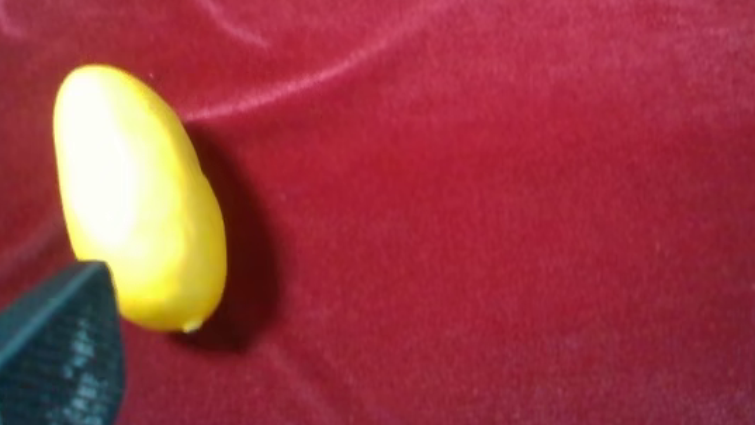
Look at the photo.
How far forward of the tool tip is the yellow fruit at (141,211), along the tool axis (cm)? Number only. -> 19.0
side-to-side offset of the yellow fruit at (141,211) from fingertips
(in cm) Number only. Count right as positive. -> -10.8
